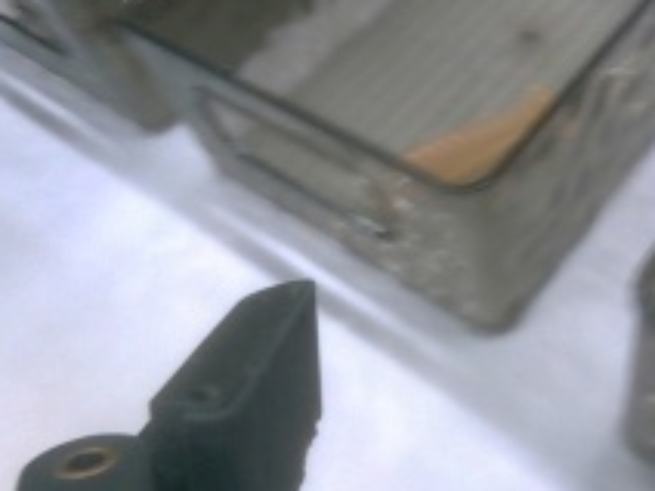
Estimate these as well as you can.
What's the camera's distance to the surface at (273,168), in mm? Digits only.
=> 240
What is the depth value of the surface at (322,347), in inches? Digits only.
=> 9.1
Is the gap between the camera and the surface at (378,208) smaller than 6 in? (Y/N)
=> N
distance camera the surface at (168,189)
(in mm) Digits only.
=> 297
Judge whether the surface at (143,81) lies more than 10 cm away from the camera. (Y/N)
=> Y
